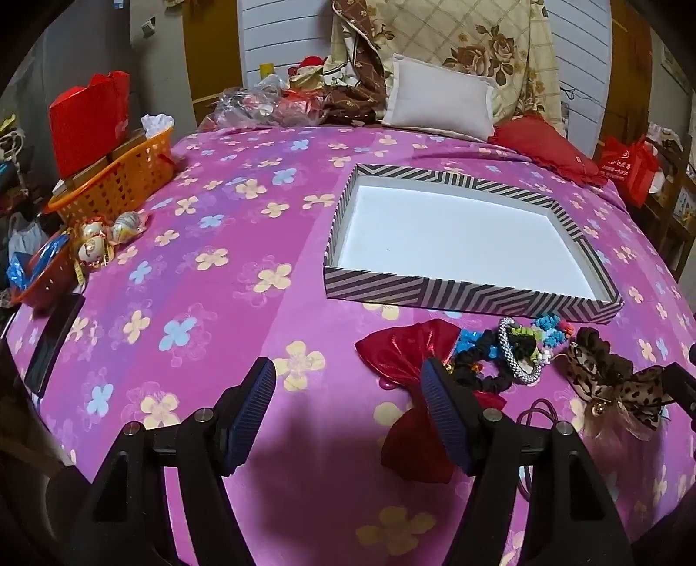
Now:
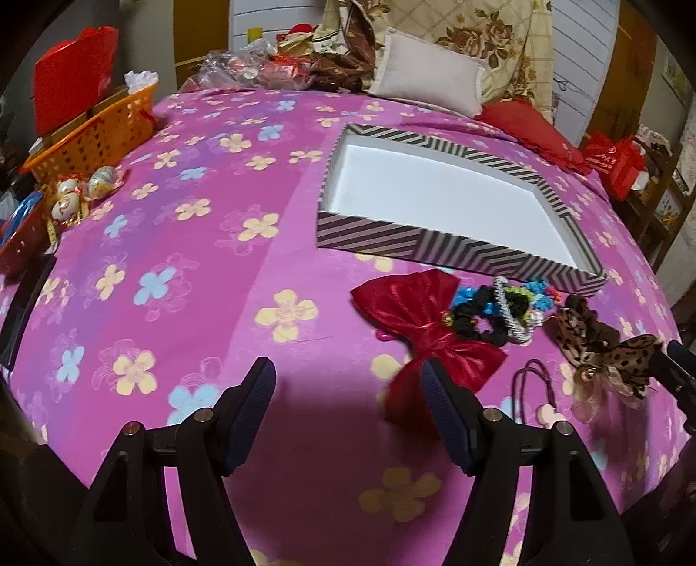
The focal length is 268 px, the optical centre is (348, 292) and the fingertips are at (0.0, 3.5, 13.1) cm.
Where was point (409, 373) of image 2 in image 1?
[410, 418]
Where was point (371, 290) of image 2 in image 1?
[373, 343]
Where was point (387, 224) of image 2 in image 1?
[390, 276]
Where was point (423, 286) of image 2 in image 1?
[424, 337]
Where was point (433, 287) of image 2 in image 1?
[434, 338]
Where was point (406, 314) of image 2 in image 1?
[406, 365]
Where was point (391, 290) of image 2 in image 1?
[392, 343]
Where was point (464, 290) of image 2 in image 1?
[470, 335]
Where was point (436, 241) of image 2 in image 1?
[439, 288]
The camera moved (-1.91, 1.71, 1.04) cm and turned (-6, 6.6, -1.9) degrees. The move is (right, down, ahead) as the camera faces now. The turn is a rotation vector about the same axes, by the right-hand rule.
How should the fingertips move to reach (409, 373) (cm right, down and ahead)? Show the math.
Match in image 1: (410, 418)
Lens distortion: large, but it mostly cancels out here
Without the rotation = (410, 418) rotated by (6, -6.6, 1.9) degrees = (373, 385)
Parallax in x = 373 - 409 = -36 px
Pixels from centre = 373 - 348 = 25 px
Depth = (focal length * move right - pixels from centre * move ahead) / parallax = (268 * (-1.91) - 25 * 1.04) / (-36) = (-511.88 - 26) / (-36) = -537.88 / (-36) = 14.9 cm
Right of the camera: about 3.6 cm
Down from the camera: about 4.7 cm
Offset = (right, down, depth) - fingertips = (3.6, 4.7, 14.9) - (0.0, 3.5, 13.1) = (3.6, 1.2, 1.8) cm
Between the fingers? maybe
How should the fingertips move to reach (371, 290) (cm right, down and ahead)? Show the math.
Match in image 1: (373, 343)
Lens distortion: small
Without the rotation = (373, 343) rotated by (6, -6.6, 1.9) degrees = (341, 315)
Parallax in x = 341 - 371 = -30 px
Pixels from centre = 341 - 348 = -7 px
Depth = (focal length * move right - pixels from centre * move ahead) / parallax = (268 * (-1.91) - (-7) * 1.04) / (-30) = (-511.88 - (-7.28)) / (-30) = -504.6 / (-30) = 16.8 cm
Right of the camera = (x - centre x) * depth / focal length = (371 - 348) * 16.8 / 268 = 1.4 cm
Down from the camera = (y - centre y) * depth / focal length = (290 - 292) * 16.8 / 268 = -0.1 cm
Offset = (right, down, depth) - fingertips = (1.4, -0.1, 16.8) - (0.0, 3.5, 13.1) = (1.4, -3.6, 3.7) cm
Between the fingers? no
